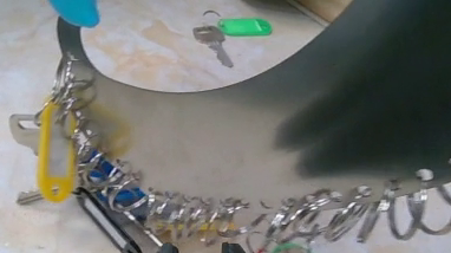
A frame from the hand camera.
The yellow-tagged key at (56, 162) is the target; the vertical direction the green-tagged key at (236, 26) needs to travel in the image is down.
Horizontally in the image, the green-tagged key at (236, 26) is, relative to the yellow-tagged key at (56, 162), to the right.
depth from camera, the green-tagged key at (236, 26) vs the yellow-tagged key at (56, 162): farther
